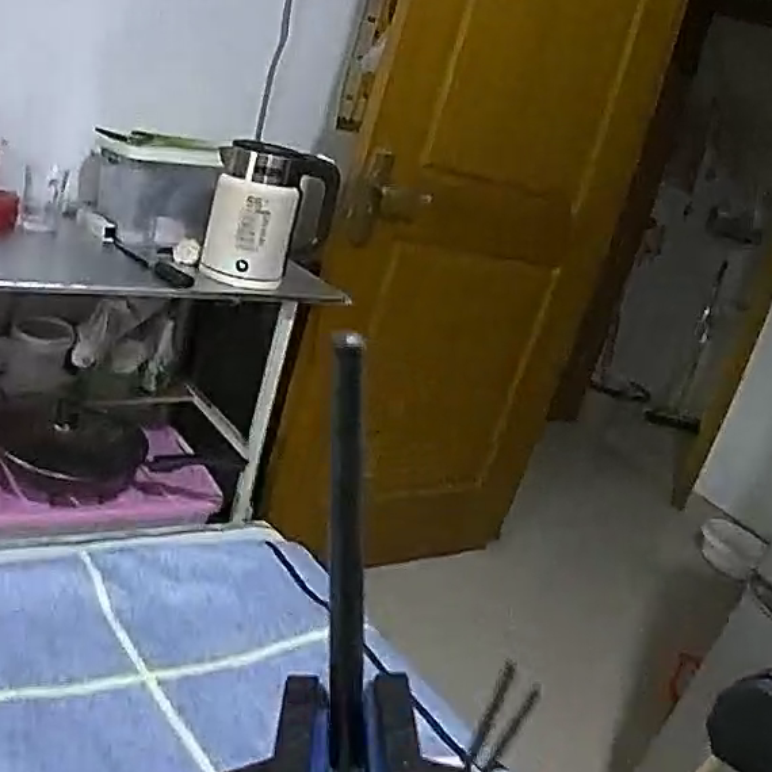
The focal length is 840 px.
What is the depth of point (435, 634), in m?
1.884
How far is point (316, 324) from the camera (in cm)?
161.8
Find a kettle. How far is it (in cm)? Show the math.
Pixel: (266, 179)
Edge pixels: (256, 286), (286, 148)
Span in pixels = √((286 − 256)² + (286 − 148)²) = 141 px
Real span ≈ 23.6 cm
Distance = focal length × real span ÷ span in pixels = 840 × 23.6 ÷ 141 = 140.6 cm
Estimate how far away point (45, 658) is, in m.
0.514
